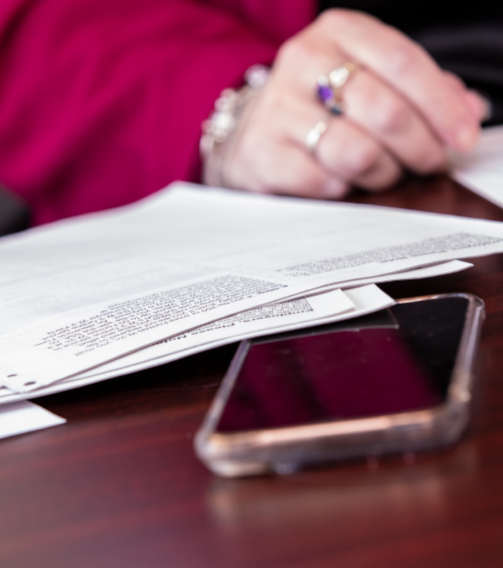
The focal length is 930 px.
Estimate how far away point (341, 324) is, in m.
0.28
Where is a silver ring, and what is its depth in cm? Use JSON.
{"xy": [315, 136], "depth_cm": 43.9}
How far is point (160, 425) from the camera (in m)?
0.27
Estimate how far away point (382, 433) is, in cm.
24.1
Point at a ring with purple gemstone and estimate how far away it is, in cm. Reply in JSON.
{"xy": [333, 87], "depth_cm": 43.6}
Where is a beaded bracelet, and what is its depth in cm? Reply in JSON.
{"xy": [227, 123], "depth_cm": 48.3}
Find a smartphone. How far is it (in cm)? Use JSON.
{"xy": [347, 390], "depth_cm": 25.2}
